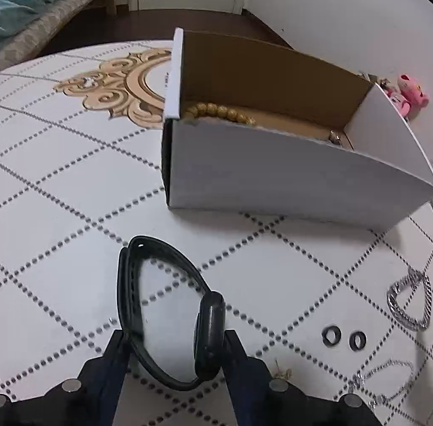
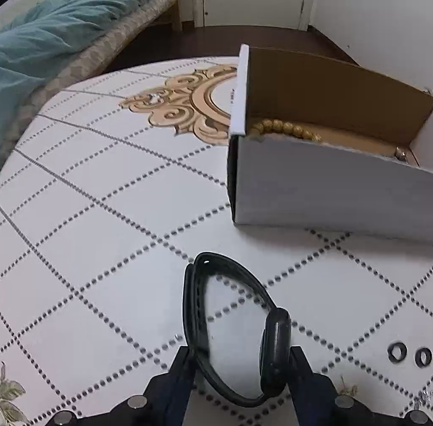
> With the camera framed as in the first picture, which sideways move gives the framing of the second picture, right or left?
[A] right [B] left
[B] left
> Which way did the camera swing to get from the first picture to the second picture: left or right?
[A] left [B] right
[A] left
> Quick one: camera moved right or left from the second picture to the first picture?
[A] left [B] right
[B] right
